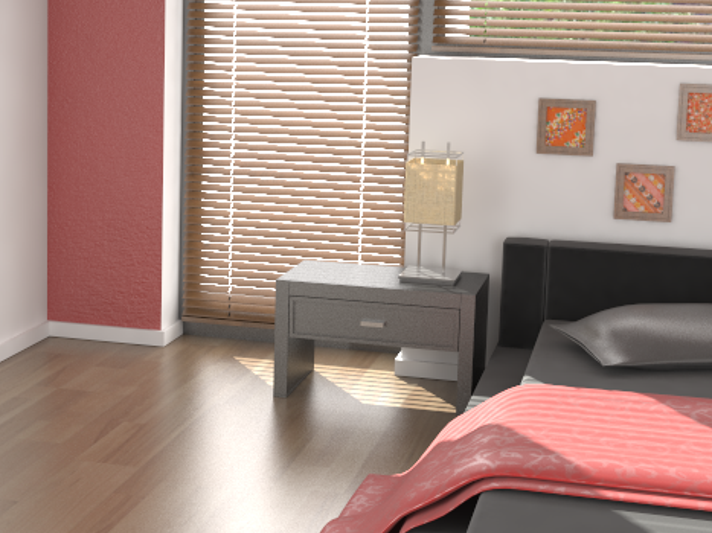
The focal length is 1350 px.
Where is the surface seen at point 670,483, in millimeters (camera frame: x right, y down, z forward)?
(691, 477, 3051)

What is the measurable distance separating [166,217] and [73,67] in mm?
705

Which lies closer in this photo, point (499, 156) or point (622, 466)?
point (622, 466)

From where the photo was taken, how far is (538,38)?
16.9 ft

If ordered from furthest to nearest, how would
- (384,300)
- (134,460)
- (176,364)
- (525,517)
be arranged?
1. (176,364)
2. (384,300)
3. (134,460)
4. (525,517)

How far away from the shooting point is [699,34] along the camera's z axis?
504 centimetres

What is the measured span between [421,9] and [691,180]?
1221 mm

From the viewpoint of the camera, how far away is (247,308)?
5550 mm

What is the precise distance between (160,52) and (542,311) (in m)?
1.79

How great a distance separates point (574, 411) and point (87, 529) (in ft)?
4.31

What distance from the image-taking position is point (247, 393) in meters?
4.84

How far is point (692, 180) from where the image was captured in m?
4.81

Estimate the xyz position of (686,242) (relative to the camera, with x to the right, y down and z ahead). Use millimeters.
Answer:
(1171, -87, 4856)

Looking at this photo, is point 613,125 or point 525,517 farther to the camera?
point 613,125

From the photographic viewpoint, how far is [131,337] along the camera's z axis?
5.46 metres

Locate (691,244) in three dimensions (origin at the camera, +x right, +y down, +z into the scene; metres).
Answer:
(1.19, -0.08, 4.85)

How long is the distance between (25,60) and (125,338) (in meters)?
1.19

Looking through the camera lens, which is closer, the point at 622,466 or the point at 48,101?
the point at 622,466

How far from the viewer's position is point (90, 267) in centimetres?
547

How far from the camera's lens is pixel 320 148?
212 inches

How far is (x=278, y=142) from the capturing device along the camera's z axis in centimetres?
539

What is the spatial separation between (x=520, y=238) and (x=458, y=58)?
695 millimetres

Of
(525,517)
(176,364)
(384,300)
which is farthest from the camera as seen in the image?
(176,364)
